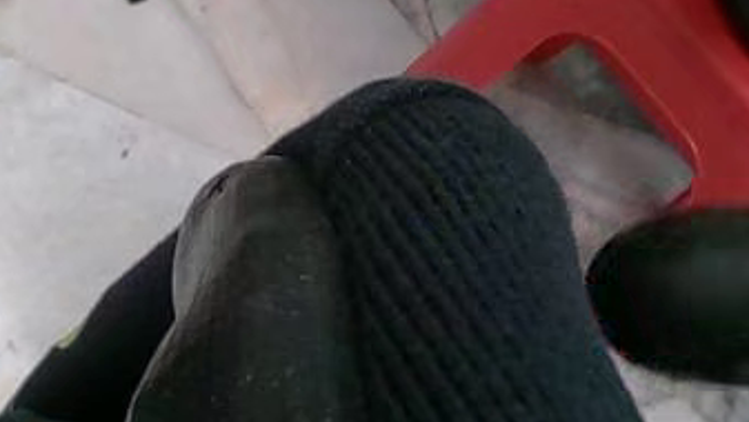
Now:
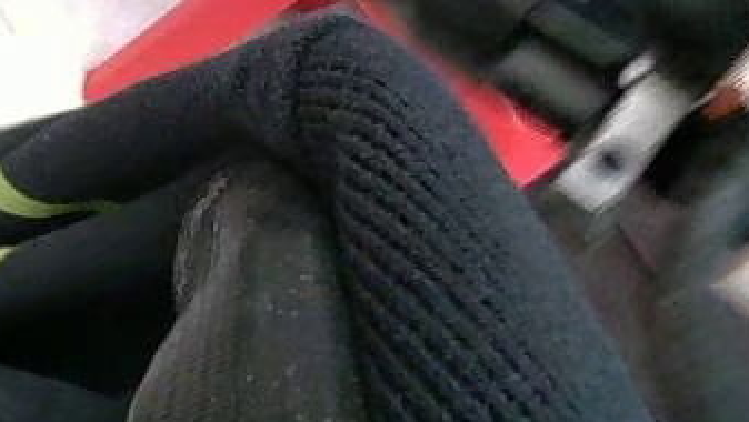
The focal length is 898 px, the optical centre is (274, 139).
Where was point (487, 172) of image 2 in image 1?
on the gripper
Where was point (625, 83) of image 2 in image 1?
out of view
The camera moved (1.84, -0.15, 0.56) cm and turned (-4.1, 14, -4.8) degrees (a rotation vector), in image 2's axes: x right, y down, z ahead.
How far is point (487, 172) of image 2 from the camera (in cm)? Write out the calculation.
In image 1: it moves with the camera, so can't triangulate
Depth by eye ≈ 6.0 cm
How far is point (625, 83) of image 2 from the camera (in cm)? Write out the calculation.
In image 1: out of view, so can't triangulate
Depth by eye ≈ 13.7 cm
